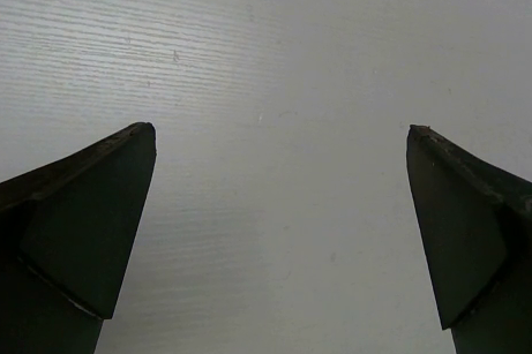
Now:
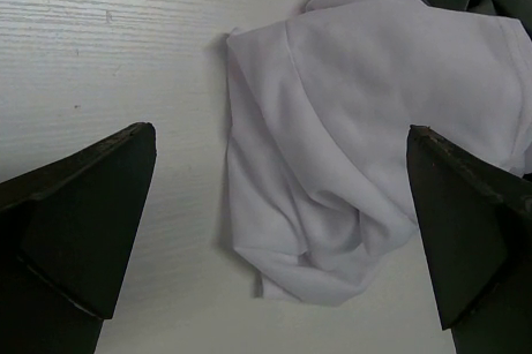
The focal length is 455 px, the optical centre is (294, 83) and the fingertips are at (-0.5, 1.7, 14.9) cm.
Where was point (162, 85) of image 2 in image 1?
[215, 117]
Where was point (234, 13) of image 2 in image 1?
[280, 58]
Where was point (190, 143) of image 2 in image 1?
[237, 170]
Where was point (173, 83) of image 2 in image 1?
[225, 115]
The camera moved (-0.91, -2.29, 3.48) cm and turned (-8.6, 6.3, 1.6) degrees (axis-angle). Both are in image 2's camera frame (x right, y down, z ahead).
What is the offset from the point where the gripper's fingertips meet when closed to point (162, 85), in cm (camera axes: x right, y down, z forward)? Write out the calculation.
Same point in image 1: (215, 117)
Lens distortion: small
Corrected for the turn = (215, 117) rotated by (8.6, -6.3, -1.6) degrees = (162, 51)
Disparity in y = 51 - 85 = -34 px
Pixels from centre = 51 - 83 = -32 px
Depth = (focal length · move down - pixels from centre · move ahead) / disparity = (455 · (-2.29) - (-32) · 3.48) / (-34) = (-1041.95 - (-111.36)) / (-34) = -930.59 / (-34) = 27.4 cm
Right of the camera = (x - centre x) · depth / focal length = (162 - 294) · 27.4 / 455 = -7.9 cm
Down from the camera = (y - centre y) · depth / focal length = (85 - 83) · 27.4 / 455 = 0.1 cm
From the fingertips = (right, down, depth) - fingertips = (-7.9, 0.1, 27.4) - (-0.5, 1.7, 14.9) = (-7.4, -1.6, 12.5) cm
Between the fingers? no
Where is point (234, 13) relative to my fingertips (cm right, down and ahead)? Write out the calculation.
Same point in image 1: (280, 58)
Lens distortion: small
Corrected for the turn = (280, 58) rotated by (8.6, -6.3, -1.6) degrees = (227, -11)
Disparity in y = -11 - 13 = -24 px
Pixels from centre = -11 - 83 = -94 px
Depth = (focal length · move down - pixels from centre · move ahead) / disparity = (455 · (-2.29) - (-94) · 3.48) / (-24) = (-1041.95 - (-327.12)) / (-24) = -714.83 / (-24) = 29.8 cm
Right of the camera = (x - centre x) · depth / focal length = (234 - 294) · 29.8 / 455 = -3.9 cm
Down from the camera = (y - centre y) · depth / focal length = (13 - 83) · 29.8 / 455 = -4.6 cm
From the fingertips = (right, down, depth) - fingertips = (-3.9, -4.6, 29.8) - (-0.5, 1.7, 14.9) = (-3.4, -6.3, 14.9) cm
Between the fingers? no
